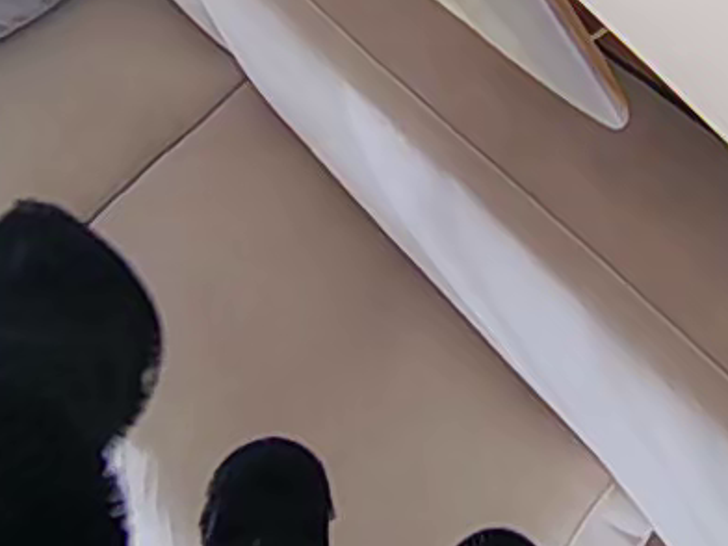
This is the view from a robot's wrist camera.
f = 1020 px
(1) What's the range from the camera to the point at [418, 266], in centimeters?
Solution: Roughly 62.3 centimeters
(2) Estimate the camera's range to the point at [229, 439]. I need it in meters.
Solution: Roughly 0.605 meters
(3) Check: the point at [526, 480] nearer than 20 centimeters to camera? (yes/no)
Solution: No
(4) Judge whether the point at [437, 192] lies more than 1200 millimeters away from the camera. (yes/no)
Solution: No
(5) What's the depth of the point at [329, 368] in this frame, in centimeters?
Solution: Roughly 60.6 centimeters
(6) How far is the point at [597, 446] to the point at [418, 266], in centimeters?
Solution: Roughly 15.4 centimeters
